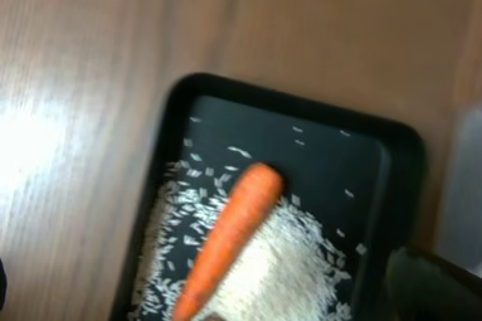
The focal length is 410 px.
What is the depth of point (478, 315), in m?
0.07
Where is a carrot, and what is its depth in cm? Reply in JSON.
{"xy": [259, 185], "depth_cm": 28.9}
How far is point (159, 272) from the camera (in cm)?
31.2
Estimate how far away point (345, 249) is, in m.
0.31
